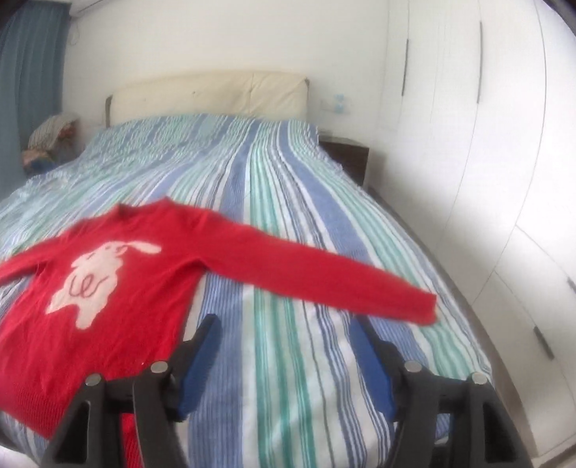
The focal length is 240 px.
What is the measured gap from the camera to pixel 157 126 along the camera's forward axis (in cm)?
140.3

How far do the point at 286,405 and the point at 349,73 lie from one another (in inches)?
81.04

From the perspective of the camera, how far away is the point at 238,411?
0.174m

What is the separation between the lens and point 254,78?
148.5 centimetres

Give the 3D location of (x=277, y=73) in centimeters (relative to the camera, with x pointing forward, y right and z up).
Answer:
(149.4, -6.9, 118.0)

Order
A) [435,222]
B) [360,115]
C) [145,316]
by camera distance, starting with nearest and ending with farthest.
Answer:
1. [145,316]
2. [435,222]
3. [360,115]

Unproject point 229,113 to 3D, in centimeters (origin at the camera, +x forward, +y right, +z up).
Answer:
(154.8, -40.9, 87.0)

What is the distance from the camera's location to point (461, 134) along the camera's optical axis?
844 millimetres

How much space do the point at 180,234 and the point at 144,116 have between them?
167.4cm

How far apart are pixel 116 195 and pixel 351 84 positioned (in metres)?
1.806

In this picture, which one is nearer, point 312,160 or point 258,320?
point 258,320

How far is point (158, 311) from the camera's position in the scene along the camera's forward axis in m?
0.258

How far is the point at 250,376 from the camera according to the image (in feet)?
0.679

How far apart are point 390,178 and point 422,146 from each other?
44.4 centimetres

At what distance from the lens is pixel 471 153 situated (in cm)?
79.3

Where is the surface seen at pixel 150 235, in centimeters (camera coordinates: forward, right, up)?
(40.5, -26.0, 0.2)

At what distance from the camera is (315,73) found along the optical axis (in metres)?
1.578

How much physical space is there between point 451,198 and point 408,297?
0.932 m

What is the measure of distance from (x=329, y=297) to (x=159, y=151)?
4.121 ft

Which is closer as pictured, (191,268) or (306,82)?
(191,268)

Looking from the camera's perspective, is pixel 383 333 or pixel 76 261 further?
pixel 76 261

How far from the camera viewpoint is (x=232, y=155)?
3.300 ft

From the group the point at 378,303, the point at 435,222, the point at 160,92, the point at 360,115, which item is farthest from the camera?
the point at 360,115
